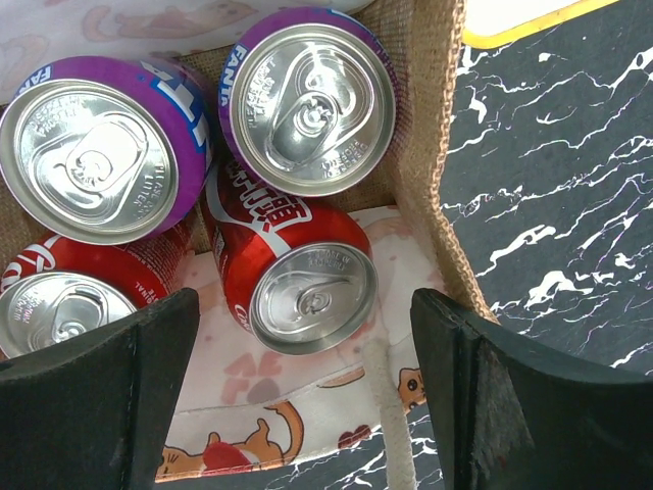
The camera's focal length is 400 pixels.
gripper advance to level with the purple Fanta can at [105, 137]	2.6 centimeters
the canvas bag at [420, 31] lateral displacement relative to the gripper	right: 3.3 centimeters
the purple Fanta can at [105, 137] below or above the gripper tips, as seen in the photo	above
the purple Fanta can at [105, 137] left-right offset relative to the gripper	left: 6.1 centimeters
